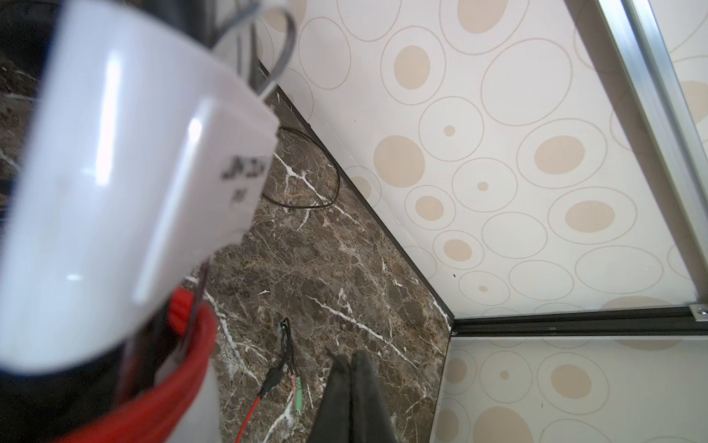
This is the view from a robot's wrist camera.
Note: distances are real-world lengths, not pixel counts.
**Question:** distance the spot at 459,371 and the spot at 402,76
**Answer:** 60.6 cm

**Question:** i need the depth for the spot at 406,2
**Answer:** 35.9 cm

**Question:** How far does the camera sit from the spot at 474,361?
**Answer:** 61.6 cm

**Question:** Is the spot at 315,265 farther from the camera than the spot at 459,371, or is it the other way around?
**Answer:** The spot at 459,371

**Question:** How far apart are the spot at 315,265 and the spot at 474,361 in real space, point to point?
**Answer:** 45.2 cm

